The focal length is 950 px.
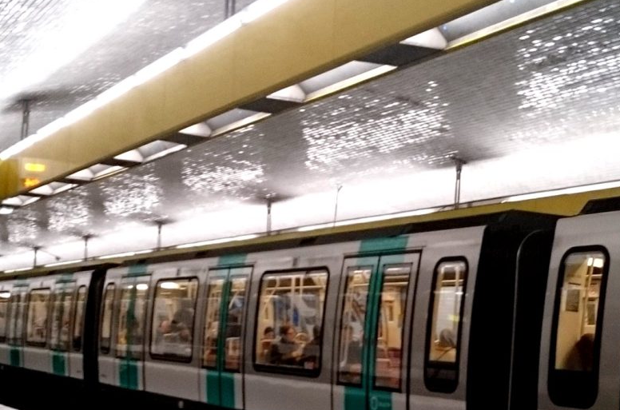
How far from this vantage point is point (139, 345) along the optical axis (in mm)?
15069

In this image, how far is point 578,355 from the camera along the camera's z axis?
6.96m

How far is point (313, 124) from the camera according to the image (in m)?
11.3

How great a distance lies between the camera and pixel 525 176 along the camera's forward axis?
510 inches

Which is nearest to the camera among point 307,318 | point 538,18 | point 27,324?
point 538,18

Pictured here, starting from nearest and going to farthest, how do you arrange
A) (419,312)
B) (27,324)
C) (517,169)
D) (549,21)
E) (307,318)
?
(549,21), (419,312), (307,318), (517,169), (27,324)

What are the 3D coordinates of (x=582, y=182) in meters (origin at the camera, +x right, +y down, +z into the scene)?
(3.67, -0.30, 12.63)

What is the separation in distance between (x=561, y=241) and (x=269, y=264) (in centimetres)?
491

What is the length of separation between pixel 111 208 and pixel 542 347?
13.6 metres

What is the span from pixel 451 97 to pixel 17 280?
15.9 m

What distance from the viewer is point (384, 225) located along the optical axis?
987 centimetres

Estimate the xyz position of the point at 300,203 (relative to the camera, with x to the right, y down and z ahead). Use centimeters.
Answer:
(-16, -3, 1725)

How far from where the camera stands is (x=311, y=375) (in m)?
10.2

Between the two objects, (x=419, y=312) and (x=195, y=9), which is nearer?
(x=419, y=312)

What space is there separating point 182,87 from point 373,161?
150 inches

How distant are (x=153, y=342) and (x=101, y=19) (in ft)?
18.4

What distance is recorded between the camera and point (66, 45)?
11.9m

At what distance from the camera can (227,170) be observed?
14626mm

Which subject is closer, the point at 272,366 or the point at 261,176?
the point at 272,366

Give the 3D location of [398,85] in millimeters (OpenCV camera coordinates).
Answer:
(891, -1208, 9533)

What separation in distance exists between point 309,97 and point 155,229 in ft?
46.6

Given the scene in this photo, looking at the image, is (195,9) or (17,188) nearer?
(195,9)

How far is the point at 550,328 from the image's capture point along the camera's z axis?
7294 mm
